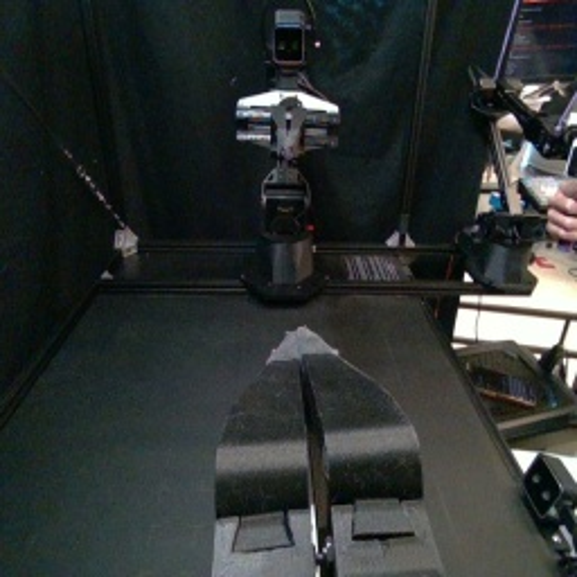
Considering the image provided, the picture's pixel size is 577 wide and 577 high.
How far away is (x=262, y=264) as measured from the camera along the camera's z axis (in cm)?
82.1

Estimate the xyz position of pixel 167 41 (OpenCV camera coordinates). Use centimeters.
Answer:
(-28.9, -45.2, 84.0)

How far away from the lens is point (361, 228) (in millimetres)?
1001

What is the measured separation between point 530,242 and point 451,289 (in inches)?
7.95

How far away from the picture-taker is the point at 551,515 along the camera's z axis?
0.430 m

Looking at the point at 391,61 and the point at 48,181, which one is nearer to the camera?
the point at 48,181

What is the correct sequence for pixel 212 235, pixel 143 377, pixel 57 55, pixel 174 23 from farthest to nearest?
1. pixel 212 235
2. pixel 174 23
3. pixel 57 55
4. pixel 143 377

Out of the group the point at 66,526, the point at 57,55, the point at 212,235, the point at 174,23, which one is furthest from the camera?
the point at 212,235

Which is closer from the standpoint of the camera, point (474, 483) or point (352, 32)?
point (474, 483)

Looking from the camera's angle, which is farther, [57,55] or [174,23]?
[174,23]

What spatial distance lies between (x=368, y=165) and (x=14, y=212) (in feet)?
2.546

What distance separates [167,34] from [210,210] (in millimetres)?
334

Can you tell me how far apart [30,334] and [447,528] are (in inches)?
27.56

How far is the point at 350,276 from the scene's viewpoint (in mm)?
900

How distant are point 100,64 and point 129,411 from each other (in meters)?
0.629

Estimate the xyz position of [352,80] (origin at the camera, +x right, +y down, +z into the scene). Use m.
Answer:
(0.161, -0.398, 0.878)

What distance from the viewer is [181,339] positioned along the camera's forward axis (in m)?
0.689

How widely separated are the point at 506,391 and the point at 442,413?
42.6cm

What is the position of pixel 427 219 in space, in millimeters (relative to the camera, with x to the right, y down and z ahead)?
(394, -155, 999)

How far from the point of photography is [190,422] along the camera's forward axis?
1.774ft

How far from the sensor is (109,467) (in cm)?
47.8

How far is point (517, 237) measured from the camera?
2.739ft

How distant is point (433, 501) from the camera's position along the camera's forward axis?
18.06 inches
